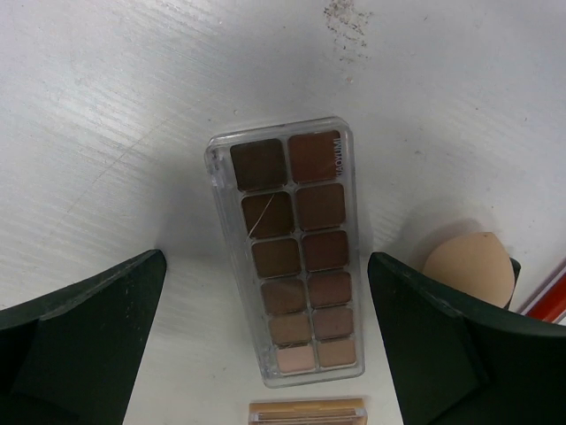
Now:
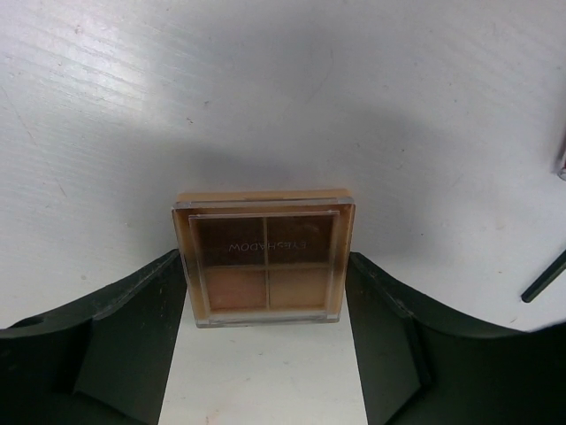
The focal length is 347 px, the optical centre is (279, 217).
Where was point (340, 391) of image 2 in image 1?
out of view
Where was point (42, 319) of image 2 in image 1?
on the gripper
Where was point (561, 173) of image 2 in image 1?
hidden
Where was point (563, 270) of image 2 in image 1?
out of view
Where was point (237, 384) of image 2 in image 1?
out of view
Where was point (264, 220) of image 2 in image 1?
moved
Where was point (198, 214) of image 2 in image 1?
moved
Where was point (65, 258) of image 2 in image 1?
out of view
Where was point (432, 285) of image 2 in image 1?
out of view
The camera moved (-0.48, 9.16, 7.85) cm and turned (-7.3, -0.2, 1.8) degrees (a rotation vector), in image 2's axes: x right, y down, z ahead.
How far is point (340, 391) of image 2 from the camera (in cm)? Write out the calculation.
Match in image 1: out of view, so can't triangulate
Estimated depth ≈ 22.0 cm
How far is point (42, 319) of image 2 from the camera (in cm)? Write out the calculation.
Match in image 1: it moves with the camera, so can't triangulate
Estimated depth ≈ 7.6 cm
